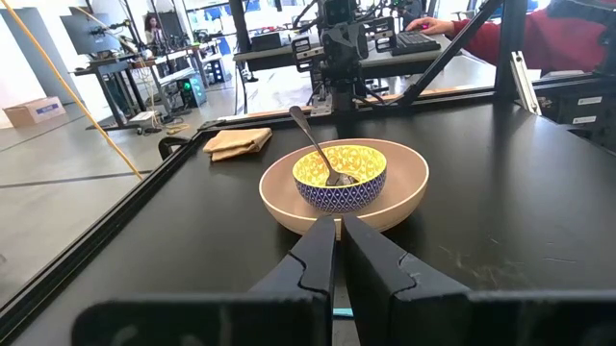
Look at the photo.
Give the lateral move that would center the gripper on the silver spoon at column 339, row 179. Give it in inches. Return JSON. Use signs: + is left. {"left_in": -1.1}
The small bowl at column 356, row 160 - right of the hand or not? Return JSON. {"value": true}
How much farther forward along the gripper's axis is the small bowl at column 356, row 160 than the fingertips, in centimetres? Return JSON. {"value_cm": 32.7}
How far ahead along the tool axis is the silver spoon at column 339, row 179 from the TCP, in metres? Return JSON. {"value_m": 0.299}
